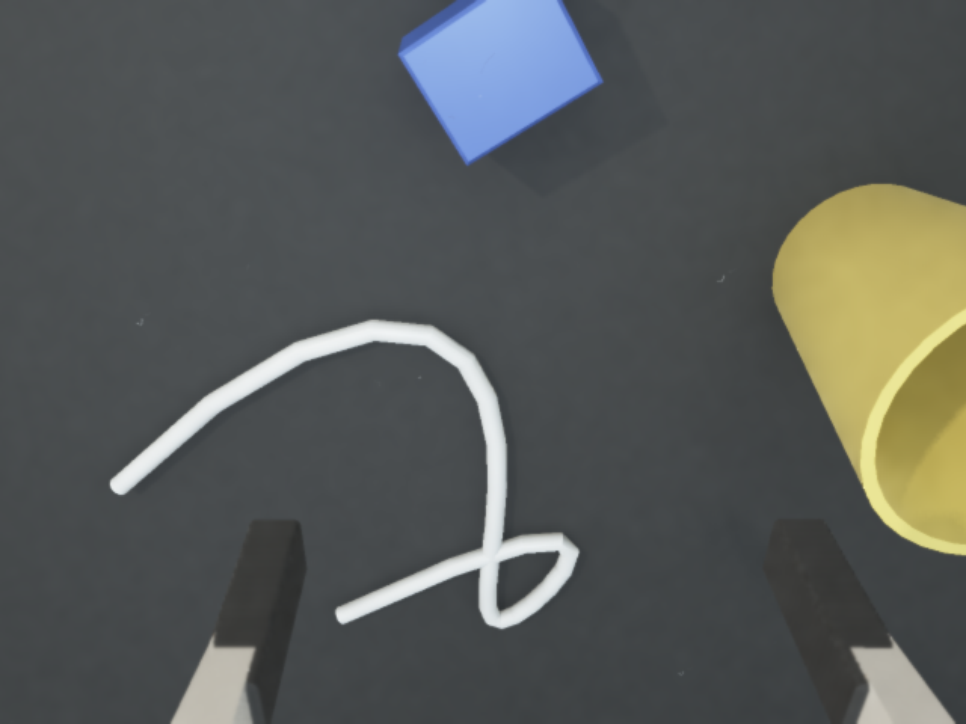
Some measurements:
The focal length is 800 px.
from the fingertips, is the block seen at <497, 68> under 300 mm away
Reply YES or NO. YES
What distance is the spot at pixel <681, 349> from the camera at, in mm? 253 mm
How much further along its pointing direction must the tool tip go to reach the level of the spot at pixel <129, 398>, in mm? 128 mm
In which direction and by how much should the end effector translate sideways to align with the spot at pixel <129, 398>, in mm? Left 119 mm
How big is the sideways gap from the hand to the spot at pixel <681, 349>, and which way, in mm? Right 58 mm
